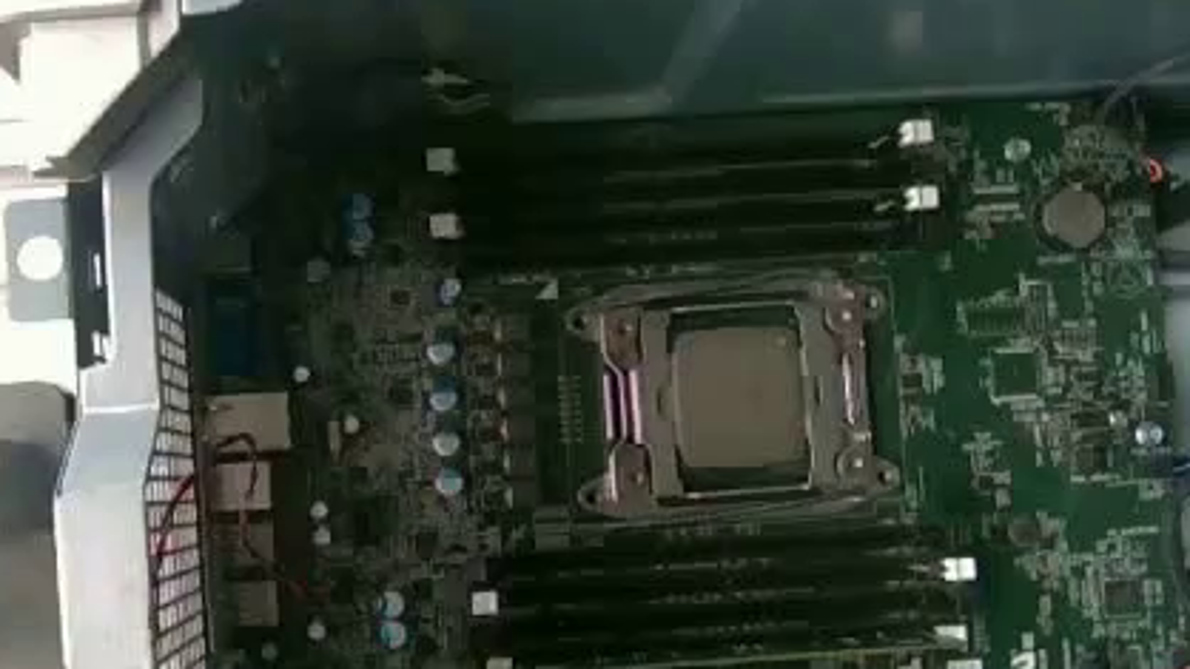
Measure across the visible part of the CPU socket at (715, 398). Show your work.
Physical span ≈ 8.3 cm
Edge pixels: (604, 406), (865, 388)
Apparent span = √((865 - 604)² + (406 - 388)²) = 262 px
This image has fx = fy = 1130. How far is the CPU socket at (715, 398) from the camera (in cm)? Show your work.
Depth = focal length × physical span / apparent span = 1130 × 8.3 / 262 = 35.8 cm
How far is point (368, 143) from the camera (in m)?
0.360
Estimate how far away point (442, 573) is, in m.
0.355
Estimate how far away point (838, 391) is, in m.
0.355
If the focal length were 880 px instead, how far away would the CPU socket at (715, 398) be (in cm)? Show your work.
Depth = focal length × physical span / apparent span = 880 × 8.3 / 262 = 27.9 cm
